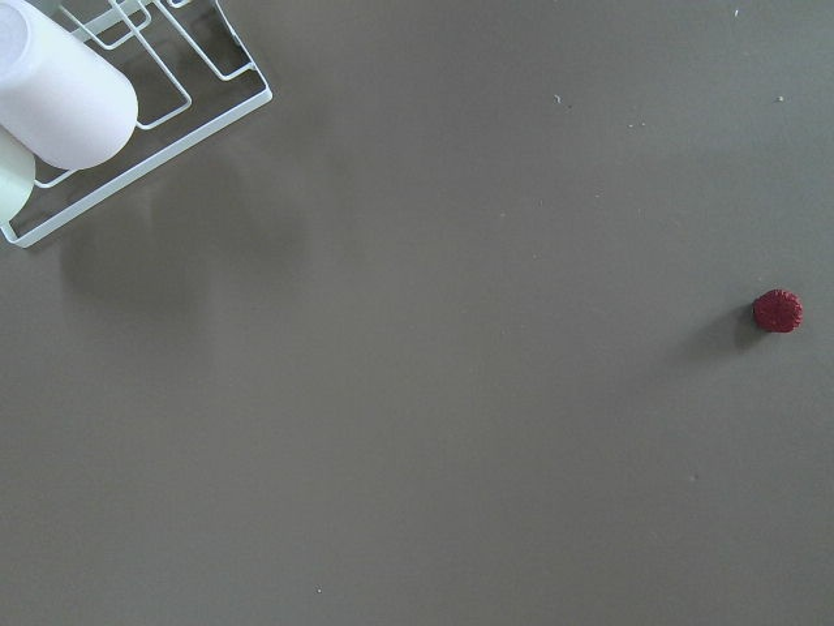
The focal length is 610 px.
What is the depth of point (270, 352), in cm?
44.8
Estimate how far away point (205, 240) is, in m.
0.463
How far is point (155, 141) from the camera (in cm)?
47.3
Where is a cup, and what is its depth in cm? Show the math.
Pixel: (71, 107)
Endpoints: (14, 135), (83, 45)
Size in pixels = sqrt((83 - 14)^2 + (135 - 45)^2) = 113 px
Real size: about 6.7 cm
Depth = focal length * real size / size in pixels = 610 * 6.7 / 113 = 36.2 cm
